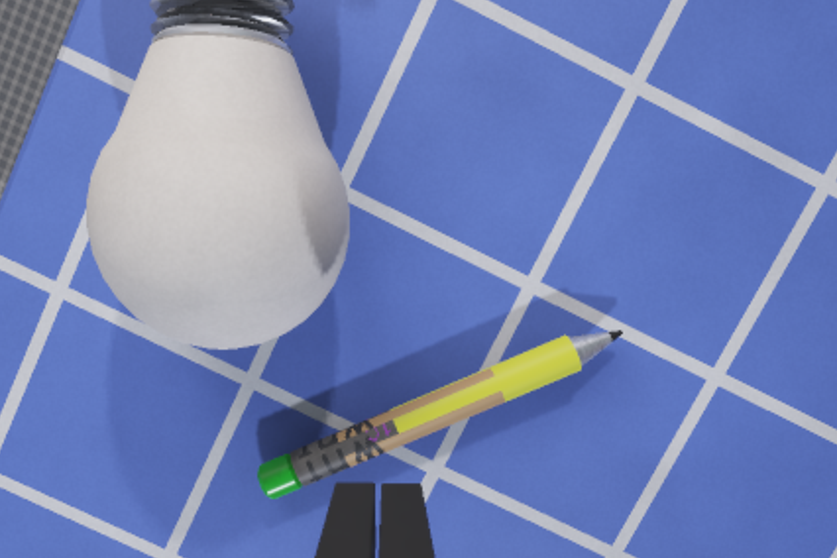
### what is distance of the bulb @ (219,132) to the camera
(in meters) No need to be exact.
The camera is 0.12 m from the bulb @ (219,132).

### what is distance of the pen @ (431,413) to the camera
(in meters) No need to be exact.
The camera is 0.16 m from the pen @ (431,413).

### what is distance of the spot at (177,95) to the camera
(in meters) No need to be exact.
The camera is 0.12 m from the spot at (177,95).

### what is distance of the spot at (498,323) to the camera
(in meters) No need to be exact.
The camera is 0.17 m from the spot at (498,323).

### what sideways move puts the gripper in line with the bulb @ (219,132)? (in meters) No need to be exact.
That's 0.03 m to the left.

### Tell me how to nudge the arm so it's aiming right at the spot at (177,95). (in meters) No need to be exact.
You'd go 0.03 m to the left and 0.06 m up.

### Please say if the pen @ (431,413) is on the left or right of the tool.
Looks like right.

### Is the spot at (498,323) right of the gripper or left of it?
Right, no doubt.

